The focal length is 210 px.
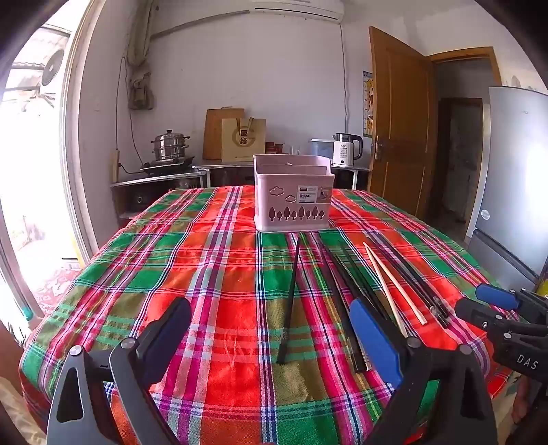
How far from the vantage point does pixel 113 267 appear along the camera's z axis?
10.52 inches

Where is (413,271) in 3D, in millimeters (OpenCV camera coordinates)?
(219, 50, 270)

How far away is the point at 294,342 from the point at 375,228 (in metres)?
0.33

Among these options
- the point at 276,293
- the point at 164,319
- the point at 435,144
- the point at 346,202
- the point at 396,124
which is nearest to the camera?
the point at 164,319

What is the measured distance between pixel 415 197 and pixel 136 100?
254.3cm

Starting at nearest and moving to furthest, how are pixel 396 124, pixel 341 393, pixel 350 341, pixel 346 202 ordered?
pixel 341 393 → pixel 350 341 → pixel 346 202 → pixel 396 124

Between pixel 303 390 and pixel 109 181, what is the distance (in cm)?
158.3

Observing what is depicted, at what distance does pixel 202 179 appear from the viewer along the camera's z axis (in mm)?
1238

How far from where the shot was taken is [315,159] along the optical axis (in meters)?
0.43

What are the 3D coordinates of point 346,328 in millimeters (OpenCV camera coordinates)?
(76, 89, 190)

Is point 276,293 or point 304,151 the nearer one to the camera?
point 276,293

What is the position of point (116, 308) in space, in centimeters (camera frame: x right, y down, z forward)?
(-18.5, 8.3, 19.2)

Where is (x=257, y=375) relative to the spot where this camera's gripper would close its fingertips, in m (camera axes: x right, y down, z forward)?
(-0.011, 0.075, 0.015)

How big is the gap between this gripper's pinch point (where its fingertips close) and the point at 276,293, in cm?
11.5

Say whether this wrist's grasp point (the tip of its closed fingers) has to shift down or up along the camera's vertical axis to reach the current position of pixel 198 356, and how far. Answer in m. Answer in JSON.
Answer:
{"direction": "down", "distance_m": 0.068}

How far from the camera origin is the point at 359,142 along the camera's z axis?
124.7 cm

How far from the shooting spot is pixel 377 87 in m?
1.06

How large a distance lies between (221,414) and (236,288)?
154 millimetres

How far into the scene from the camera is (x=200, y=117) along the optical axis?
4.745 feet

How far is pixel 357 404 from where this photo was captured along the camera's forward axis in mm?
114

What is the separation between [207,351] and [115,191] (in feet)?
5.02

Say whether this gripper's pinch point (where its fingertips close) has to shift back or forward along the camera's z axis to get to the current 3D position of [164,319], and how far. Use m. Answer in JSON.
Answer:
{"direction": "back", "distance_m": 0.052}

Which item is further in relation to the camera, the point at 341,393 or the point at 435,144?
the point at 435,144

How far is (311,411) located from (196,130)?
6.019 ft

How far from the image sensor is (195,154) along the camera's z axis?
1.56 m

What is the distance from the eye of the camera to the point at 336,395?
0.407 feet

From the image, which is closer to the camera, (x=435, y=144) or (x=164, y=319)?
(x=164, y=319)
